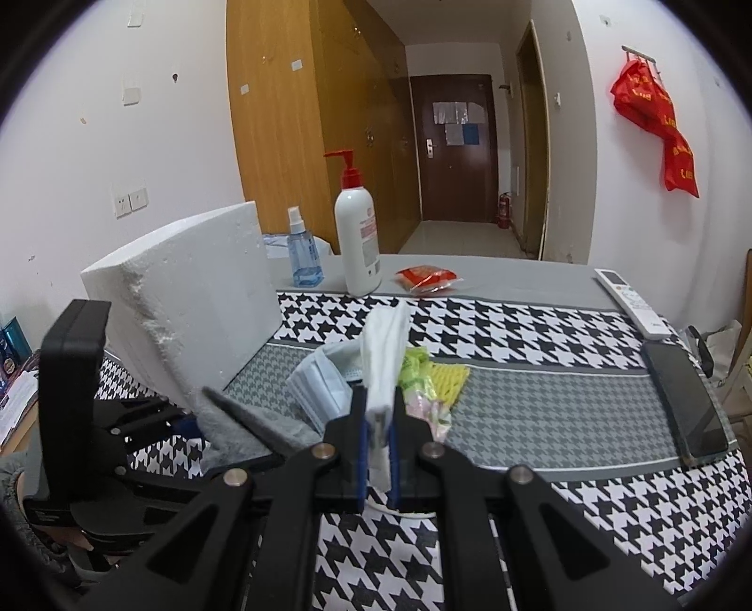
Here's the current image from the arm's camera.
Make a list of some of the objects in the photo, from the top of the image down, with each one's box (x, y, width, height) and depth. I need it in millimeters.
- white pump bottle: [325, 150, 57, 147]; 348 mm
- white styrofoam box: [81, 202, 201, 205]; 219 mm
- blue spray bottle: [288, 206, 35, 82]; 447 mm
- red snack package: [397, 266, 63, 29]; 379 mm
- blue face mask: [286, 340, 76, 94]; 195 mm
- green plastic package: [398, 347, 39, 54]; 185 mm
- yellow sponge: [430, 362, 40, 46]; 224 mm
- gray cloth: [196, 388, 125, 84]; 157 mm

